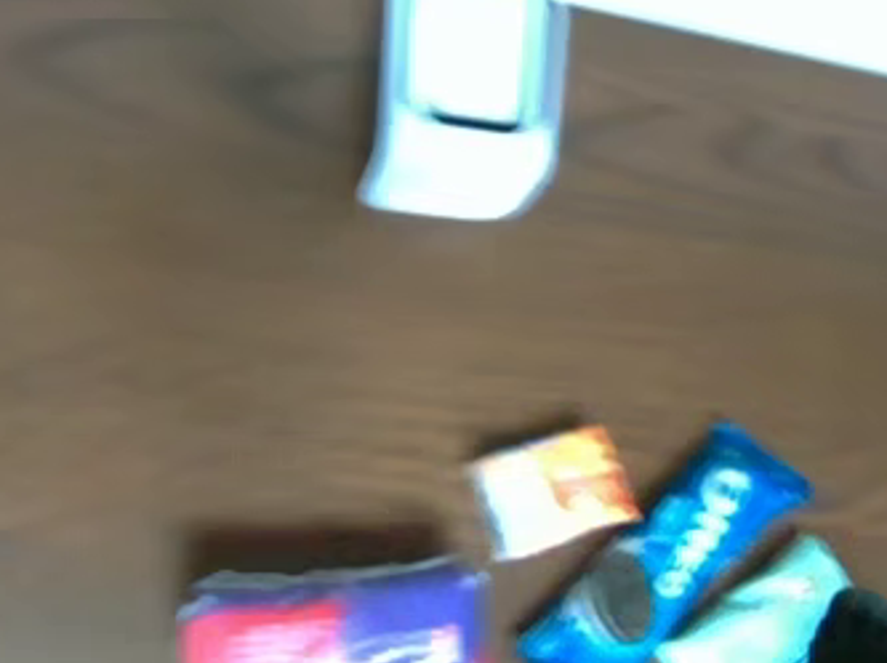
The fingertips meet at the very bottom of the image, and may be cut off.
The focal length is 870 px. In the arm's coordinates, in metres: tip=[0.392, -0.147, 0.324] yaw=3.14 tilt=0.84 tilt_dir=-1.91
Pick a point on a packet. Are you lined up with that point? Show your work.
Packet: at (587, 645)
Where the gripper would land, going straight down: (134, 620)
Offset right in the image: about 0.216 m
Offset up in the image: about -0.012 m
Image right, in the arm's axes = (cos(yaw), sin(yaw)) = (cos(3.14), sin(3.14)) = (-1.000, 0.002)
Image up, in the arm's axes = (-sin(yaw), cos(yaw)) = (-0.002, -1.000)
Move = offset right * image right + offset up * image up = 0.216 * (-1.000, 0.002) + (-0.012) * (-0.002, -1.000) = (-0.216, 0.012) m
Target = tip + move = (0.392, -0.147) + (-0.216, 0.012) = (0.176, -0.135) m
Distance to move = sqrt((-0.216)^2 + 0.012^2) = 0.216 m
Lined up (within 0.02 m)? 0.216 >= 0.02, so no
